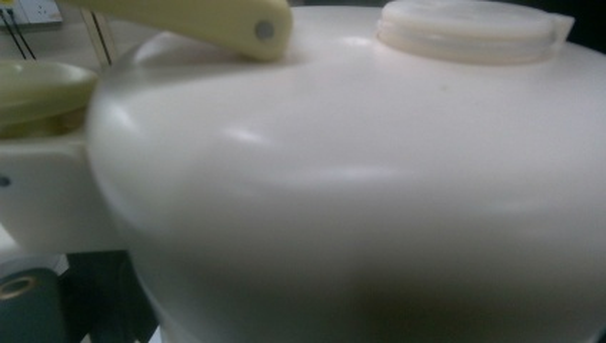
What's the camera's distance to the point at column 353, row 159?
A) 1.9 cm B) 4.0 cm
B) 4.0 cm

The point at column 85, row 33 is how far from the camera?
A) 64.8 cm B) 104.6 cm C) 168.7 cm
B) 104.6 cm

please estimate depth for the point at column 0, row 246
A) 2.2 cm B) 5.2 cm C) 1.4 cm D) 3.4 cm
B) 5.2 cm

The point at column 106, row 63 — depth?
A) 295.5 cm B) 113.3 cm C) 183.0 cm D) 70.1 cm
B) 113.3 cm

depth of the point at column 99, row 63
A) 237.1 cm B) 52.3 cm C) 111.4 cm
C) 111.4 cm

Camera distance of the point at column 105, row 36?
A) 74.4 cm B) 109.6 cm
B) 109.6 cm

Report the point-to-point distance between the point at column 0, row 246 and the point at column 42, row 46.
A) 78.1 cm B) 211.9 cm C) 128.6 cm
C) 128.6 cm

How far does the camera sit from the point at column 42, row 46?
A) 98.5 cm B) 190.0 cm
A) 98.5 cm

